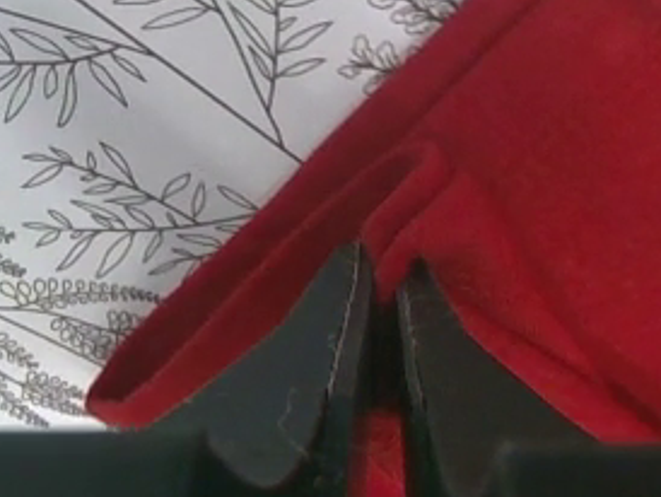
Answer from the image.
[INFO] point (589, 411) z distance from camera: 16.4 cm
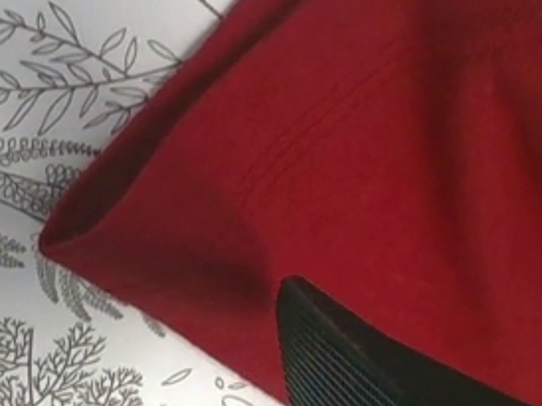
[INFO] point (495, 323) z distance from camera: 19.8 cm
